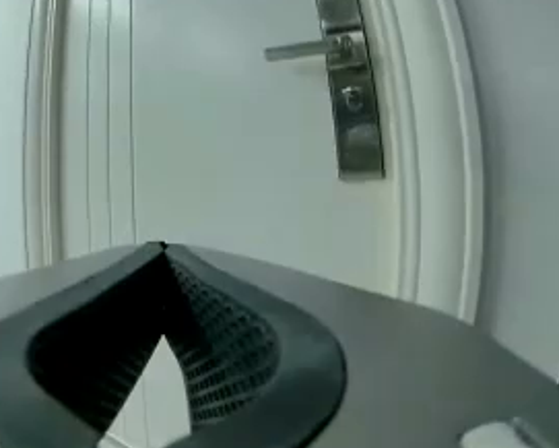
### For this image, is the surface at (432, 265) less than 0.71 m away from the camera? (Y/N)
Y.

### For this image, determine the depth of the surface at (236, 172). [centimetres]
57.2 cm.

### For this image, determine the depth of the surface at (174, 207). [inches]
24.8 in.

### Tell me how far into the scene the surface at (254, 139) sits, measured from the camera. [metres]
0.548 m.

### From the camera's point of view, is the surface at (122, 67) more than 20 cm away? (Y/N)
Y.

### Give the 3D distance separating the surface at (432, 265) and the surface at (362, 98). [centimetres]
26.2 cm.

